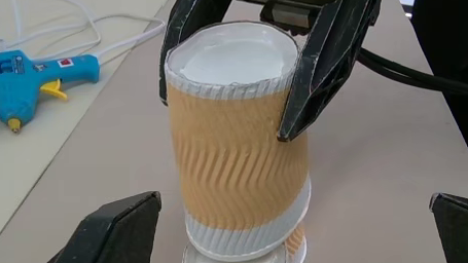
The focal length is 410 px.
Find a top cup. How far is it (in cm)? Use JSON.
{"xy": [237, 143], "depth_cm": 14.2}
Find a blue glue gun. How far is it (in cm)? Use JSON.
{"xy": [30, 73], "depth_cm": 44.0}
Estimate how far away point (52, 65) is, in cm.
45.5
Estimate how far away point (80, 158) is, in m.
0.380
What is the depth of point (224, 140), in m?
0.141
